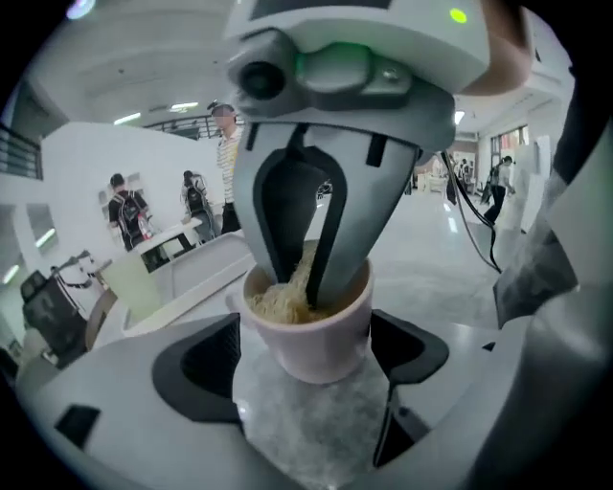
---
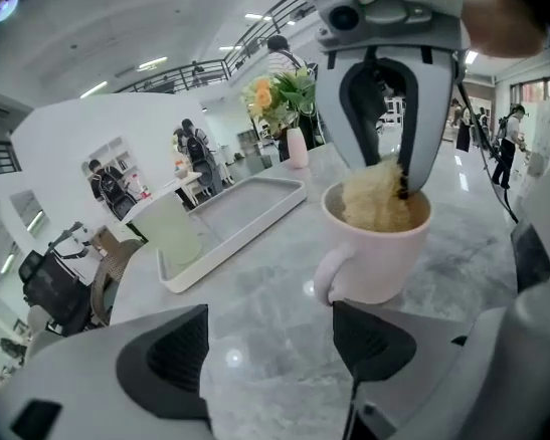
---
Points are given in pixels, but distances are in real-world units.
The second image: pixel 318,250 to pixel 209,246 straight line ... 7 inches.
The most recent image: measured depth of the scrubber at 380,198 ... 3 inches.
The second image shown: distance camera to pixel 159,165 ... 98 inches.
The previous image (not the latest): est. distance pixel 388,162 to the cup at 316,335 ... 4 inches.
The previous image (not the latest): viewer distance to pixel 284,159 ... 3 inches.
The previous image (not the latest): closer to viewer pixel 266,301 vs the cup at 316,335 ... The cup at 316,335.
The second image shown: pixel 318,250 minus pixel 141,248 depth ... -7 inches.
